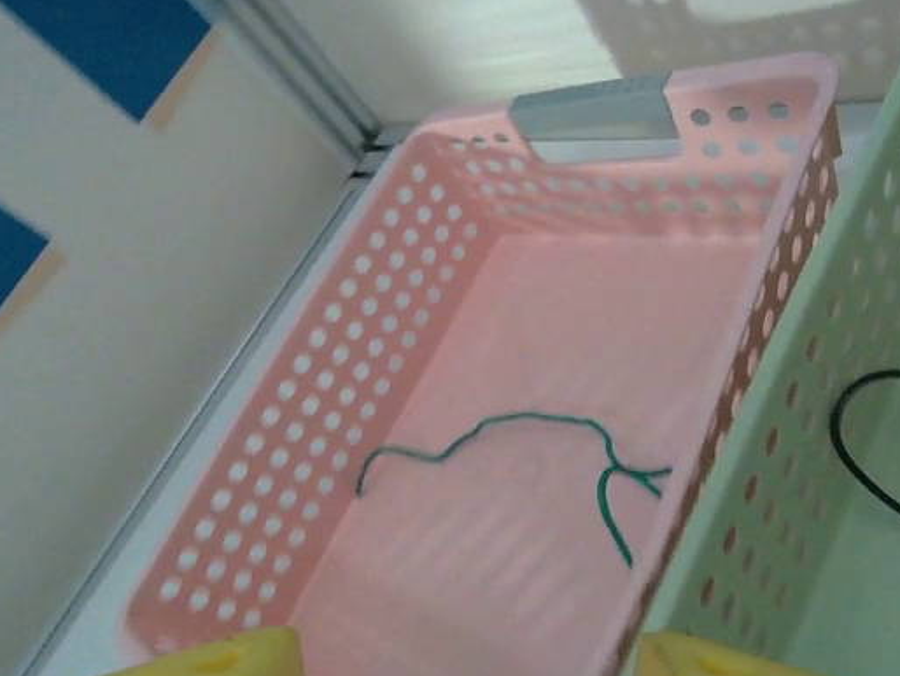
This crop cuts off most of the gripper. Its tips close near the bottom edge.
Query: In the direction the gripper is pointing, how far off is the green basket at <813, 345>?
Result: 11.3 cm.
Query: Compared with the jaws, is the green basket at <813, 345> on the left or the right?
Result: Right.
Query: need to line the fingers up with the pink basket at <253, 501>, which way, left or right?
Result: Left.
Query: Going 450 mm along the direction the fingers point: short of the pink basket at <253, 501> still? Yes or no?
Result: No.
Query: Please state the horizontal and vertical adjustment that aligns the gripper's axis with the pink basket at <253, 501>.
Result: Left by 10.1 cm, down by 11.1 cm.
